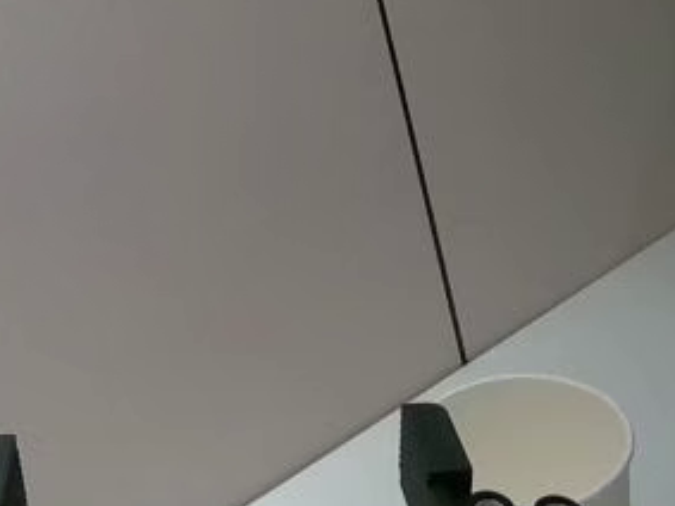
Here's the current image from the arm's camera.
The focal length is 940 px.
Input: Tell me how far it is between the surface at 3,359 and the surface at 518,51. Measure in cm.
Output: 37.8 centimeters
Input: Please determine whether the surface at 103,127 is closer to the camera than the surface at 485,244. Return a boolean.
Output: true
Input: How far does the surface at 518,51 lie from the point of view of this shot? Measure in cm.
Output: 62.9 centimeters
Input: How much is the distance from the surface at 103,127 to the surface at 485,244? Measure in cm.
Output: 28.8 centimeters
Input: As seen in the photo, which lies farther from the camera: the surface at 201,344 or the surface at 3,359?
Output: the surface at 201,344
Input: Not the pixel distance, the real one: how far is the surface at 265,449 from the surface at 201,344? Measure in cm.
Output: 8.7 centimeters
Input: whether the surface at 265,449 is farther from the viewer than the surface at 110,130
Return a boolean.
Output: true
